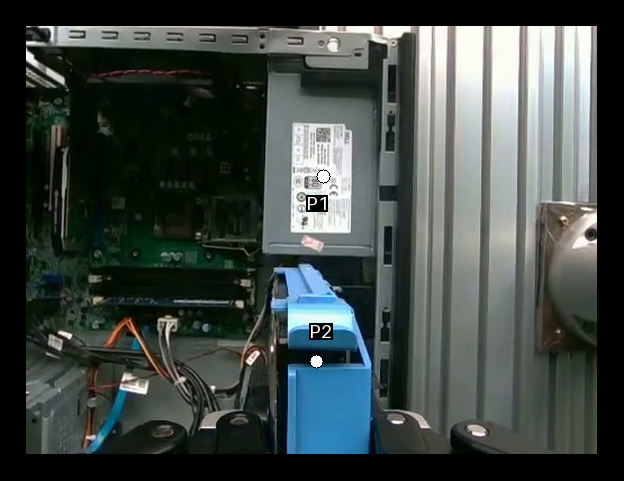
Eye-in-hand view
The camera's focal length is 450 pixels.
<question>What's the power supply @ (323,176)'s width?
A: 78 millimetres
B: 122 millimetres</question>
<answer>A</answer>
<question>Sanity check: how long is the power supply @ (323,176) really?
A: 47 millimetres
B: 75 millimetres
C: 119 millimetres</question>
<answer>C</answer>
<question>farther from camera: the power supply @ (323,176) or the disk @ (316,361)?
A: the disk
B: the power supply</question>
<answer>B</answer>
